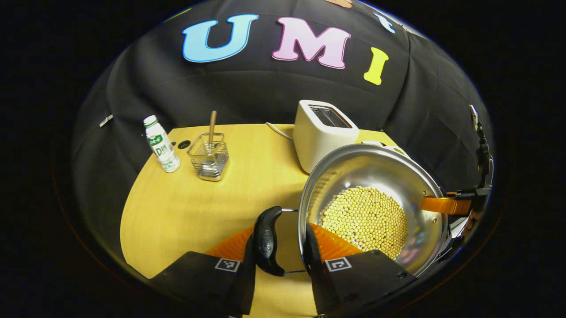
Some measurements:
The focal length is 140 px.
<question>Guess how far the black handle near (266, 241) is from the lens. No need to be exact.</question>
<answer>approx. 4in</answer>
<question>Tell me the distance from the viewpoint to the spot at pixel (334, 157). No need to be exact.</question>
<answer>approx. 7in</answer>
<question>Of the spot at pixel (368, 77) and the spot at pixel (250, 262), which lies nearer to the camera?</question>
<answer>the spot at pixel (250, 262)</answer>
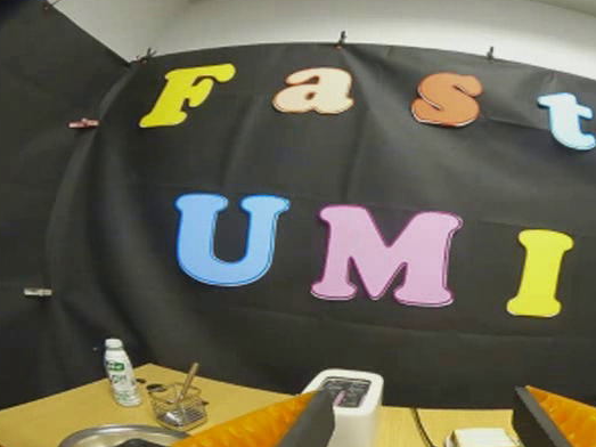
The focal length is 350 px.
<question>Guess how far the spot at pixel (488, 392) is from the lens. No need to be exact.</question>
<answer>approx. 27in</answer>
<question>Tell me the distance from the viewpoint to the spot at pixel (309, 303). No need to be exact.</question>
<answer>approx. 33in</answer>
